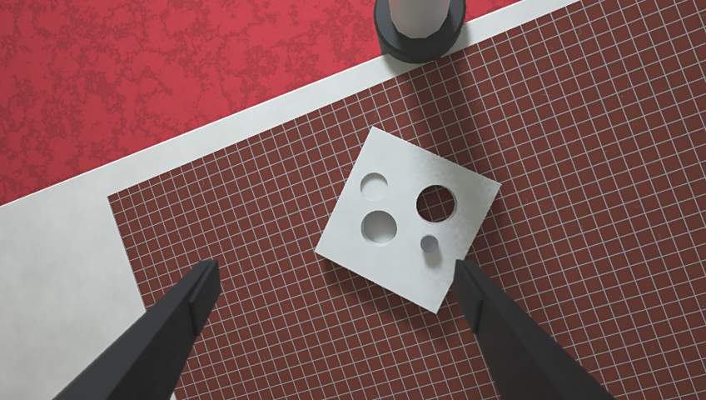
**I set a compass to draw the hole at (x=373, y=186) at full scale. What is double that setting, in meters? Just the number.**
0.028

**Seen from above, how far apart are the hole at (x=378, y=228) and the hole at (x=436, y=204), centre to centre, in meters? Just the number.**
0.060

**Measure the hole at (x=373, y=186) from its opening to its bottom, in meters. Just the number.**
0.005

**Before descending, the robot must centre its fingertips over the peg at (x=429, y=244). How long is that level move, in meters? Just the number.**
0.045

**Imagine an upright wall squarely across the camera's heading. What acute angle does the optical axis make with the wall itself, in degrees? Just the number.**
9

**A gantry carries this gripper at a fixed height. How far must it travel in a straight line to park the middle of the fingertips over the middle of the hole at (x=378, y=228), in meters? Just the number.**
0.012

